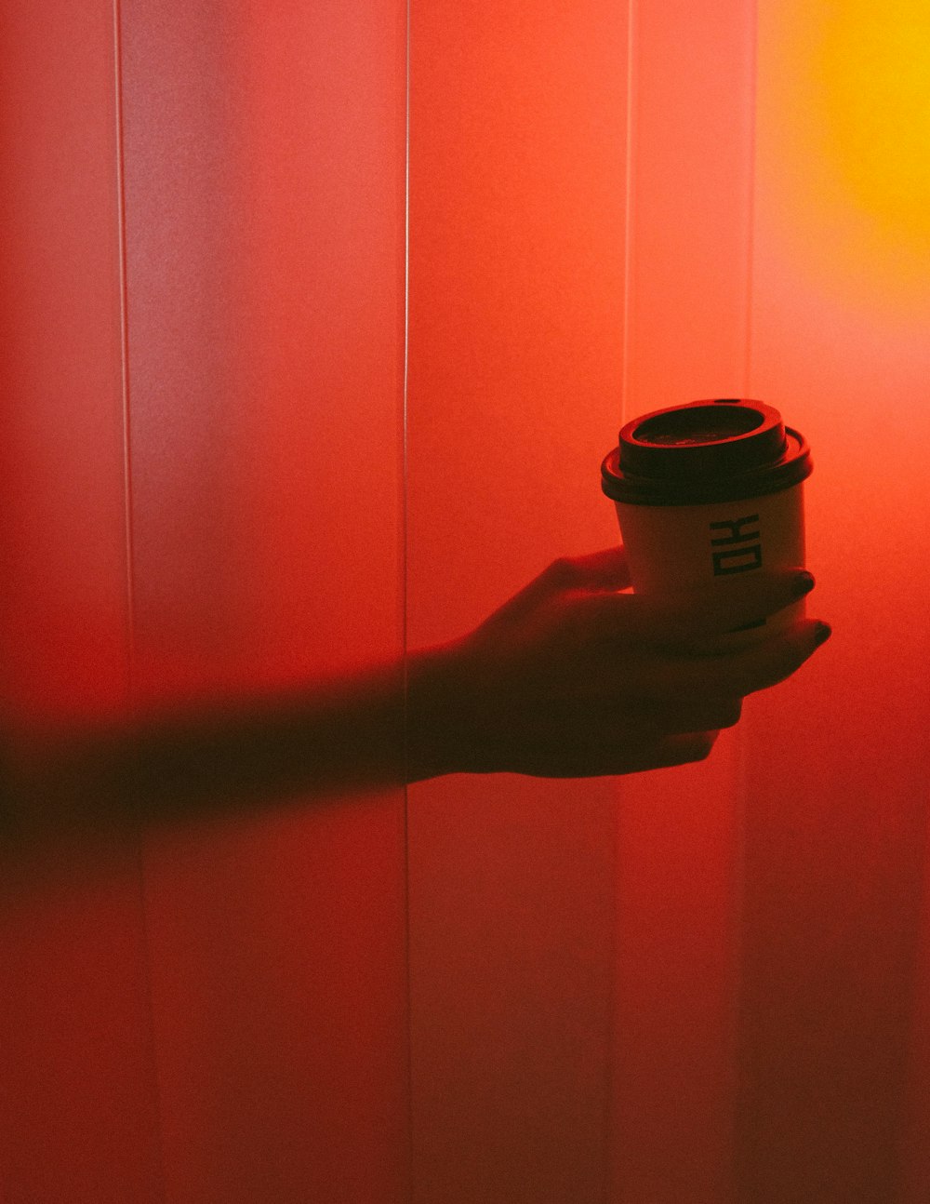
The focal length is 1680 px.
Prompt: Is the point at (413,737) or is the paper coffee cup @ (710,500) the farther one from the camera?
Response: The point at (413,737).

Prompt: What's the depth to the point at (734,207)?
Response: 85.6 centimeters.

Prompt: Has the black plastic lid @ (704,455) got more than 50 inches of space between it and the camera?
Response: No.

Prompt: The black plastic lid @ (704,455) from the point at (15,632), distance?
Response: 29.7 centimeters.

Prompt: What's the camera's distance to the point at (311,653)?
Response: 76.7 centimeters.

